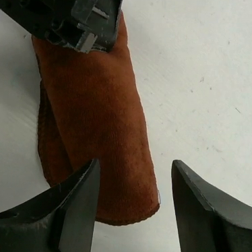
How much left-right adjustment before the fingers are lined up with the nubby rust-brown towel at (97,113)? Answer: 2.6cm left
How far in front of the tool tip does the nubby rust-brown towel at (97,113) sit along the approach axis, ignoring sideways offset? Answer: 4.5cm
